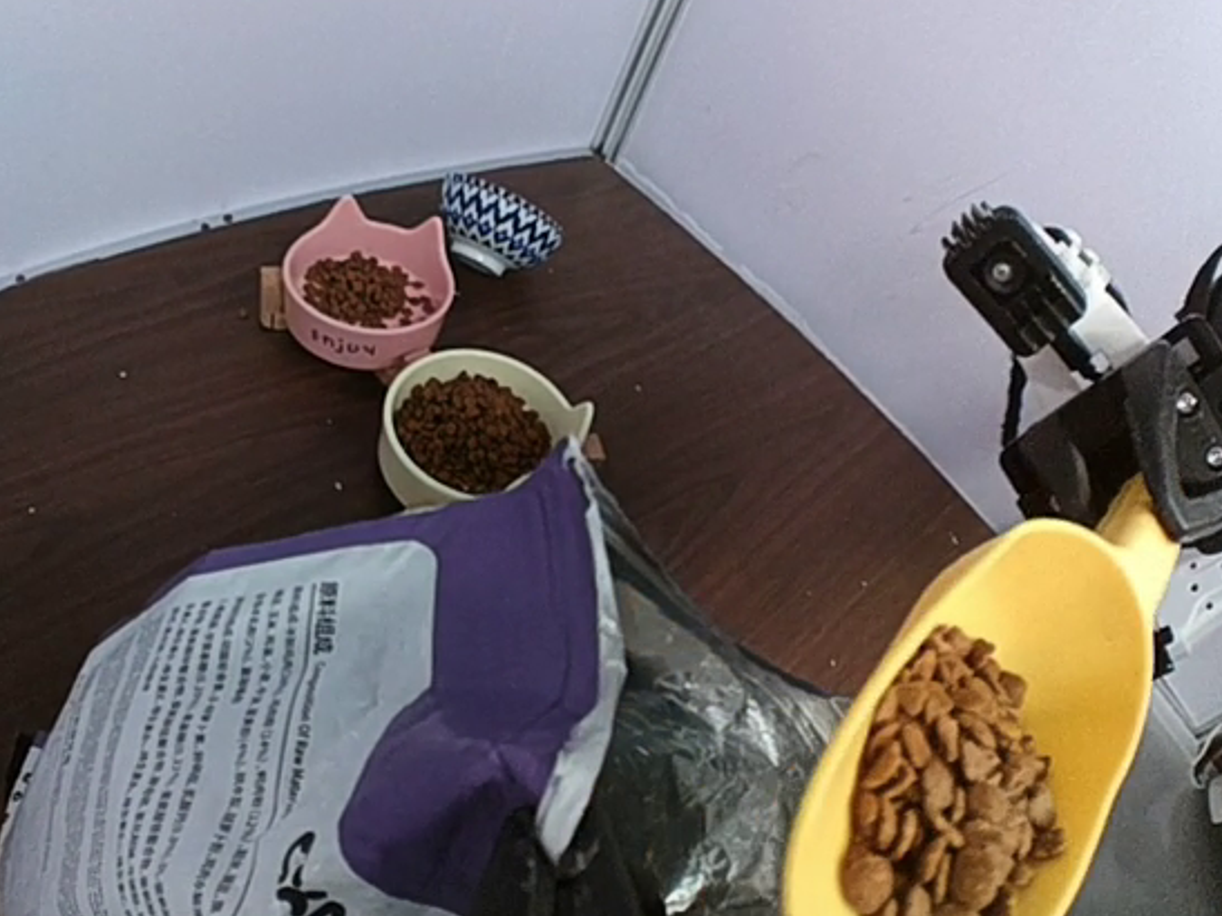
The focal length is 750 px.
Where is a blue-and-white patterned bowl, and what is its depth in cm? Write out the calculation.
Pixel: (501, 224)
Endpoints: (441, 203), (549, 257)
Size in pixels = √((549 - 441)² + (257 - 203)²) = 121 px
Actual size ≈ 10.0 cm
Distance = focal length · actual size / size in pixels = 750 · 10.0 / 121 = 62.0 cm
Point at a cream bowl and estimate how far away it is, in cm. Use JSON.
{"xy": [474, 432], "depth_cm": 47.5}
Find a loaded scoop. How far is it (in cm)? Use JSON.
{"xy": [1062, 611], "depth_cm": 13.1}
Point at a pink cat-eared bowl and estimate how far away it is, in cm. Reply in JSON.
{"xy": [367, 300], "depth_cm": 54.1}
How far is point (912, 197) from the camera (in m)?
0.666
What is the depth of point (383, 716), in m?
0.131
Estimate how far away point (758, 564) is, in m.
0.536
